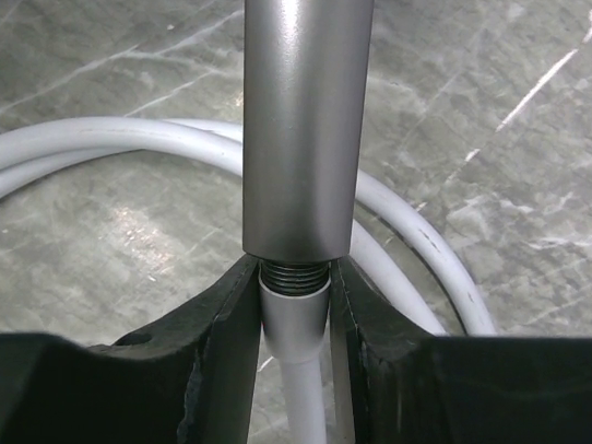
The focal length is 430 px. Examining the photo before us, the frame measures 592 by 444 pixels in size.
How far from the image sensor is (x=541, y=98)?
0.734ft

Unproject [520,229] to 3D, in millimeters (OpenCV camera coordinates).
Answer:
(121, 4, 225)

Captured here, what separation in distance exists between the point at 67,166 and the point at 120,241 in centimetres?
4.6

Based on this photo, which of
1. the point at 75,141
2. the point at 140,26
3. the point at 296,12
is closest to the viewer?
the point at 296,12

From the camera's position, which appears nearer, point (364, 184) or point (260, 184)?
point (260, 184)

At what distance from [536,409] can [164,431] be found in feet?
0.16

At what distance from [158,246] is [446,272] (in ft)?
0.48

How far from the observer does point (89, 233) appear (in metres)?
0.22

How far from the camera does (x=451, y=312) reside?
22.6 cm

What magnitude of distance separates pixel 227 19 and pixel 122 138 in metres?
0.08

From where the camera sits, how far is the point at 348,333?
0.270 feet

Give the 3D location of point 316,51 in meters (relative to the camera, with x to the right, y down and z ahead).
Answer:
(0.005, -0.042, 0.104)

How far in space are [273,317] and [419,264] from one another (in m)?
0.12

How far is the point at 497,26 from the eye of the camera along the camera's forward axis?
222 mm

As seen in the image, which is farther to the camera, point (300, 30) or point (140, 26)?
point (140, 26)

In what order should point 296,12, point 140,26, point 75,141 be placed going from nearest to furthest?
point 296,12 < point 75,141 < point 140,26

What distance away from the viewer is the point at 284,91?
0.11m

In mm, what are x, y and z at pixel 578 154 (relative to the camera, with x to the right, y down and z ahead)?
(154, -37, 225)

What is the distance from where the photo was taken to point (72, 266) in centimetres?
21.9

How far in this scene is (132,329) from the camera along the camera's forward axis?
22.1 cm

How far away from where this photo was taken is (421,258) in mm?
225

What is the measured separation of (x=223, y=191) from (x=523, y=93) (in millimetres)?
168

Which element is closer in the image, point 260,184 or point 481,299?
point 260,184
